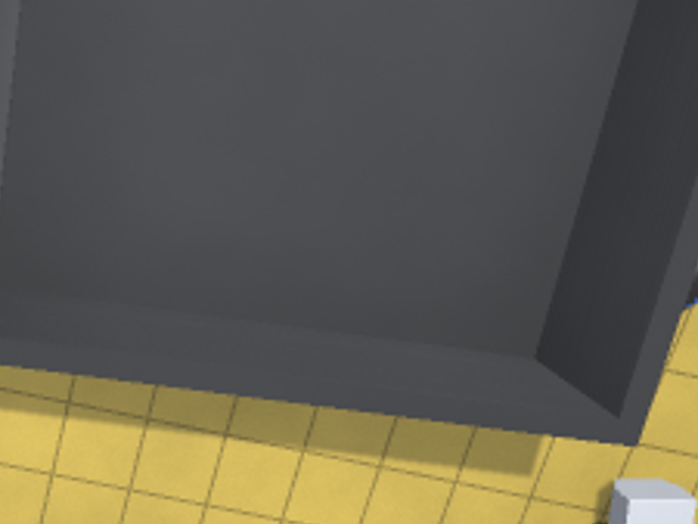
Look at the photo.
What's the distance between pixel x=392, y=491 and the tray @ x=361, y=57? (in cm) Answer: Estimated: 13.5cm.
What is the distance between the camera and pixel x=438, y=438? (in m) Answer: I'd estimate 0.272m.
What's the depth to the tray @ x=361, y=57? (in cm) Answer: The camera is 23.2cm from the tray @ x=361, y=57.
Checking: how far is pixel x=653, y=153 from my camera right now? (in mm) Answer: About 235mm from the camera.
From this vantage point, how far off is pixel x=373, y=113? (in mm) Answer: That's 237mm.
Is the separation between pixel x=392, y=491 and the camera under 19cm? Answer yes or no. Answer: no
